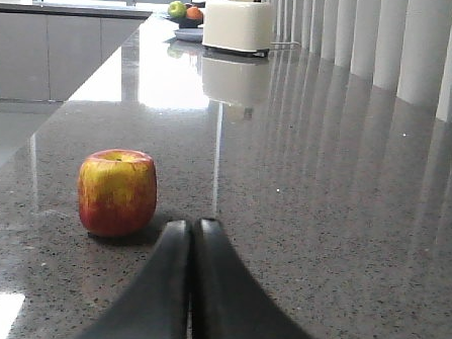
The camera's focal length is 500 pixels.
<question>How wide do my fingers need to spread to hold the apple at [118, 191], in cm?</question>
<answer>6.5</answer>
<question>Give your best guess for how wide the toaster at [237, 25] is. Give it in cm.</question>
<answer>16.0</answer>
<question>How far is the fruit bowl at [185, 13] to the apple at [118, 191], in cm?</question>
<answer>209.6</answer>
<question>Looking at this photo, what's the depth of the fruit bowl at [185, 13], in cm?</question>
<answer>240.8</answer>
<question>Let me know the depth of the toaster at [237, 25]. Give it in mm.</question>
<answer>1618</answer>
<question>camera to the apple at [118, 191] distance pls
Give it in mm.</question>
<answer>402</answer>
